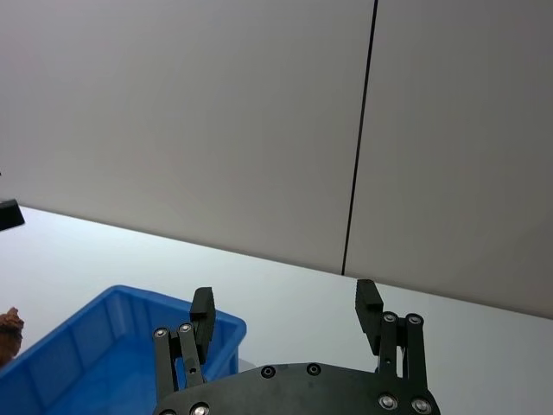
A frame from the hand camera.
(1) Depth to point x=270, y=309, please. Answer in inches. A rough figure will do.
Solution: 19 inches
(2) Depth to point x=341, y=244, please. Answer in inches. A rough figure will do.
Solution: 21 inches
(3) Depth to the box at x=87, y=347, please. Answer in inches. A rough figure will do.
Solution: 15 inches
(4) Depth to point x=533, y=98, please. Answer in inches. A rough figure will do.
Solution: 15 inches
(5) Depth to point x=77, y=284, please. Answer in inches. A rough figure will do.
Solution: 20 inches
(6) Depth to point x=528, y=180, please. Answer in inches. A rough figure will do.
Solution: 16 inches
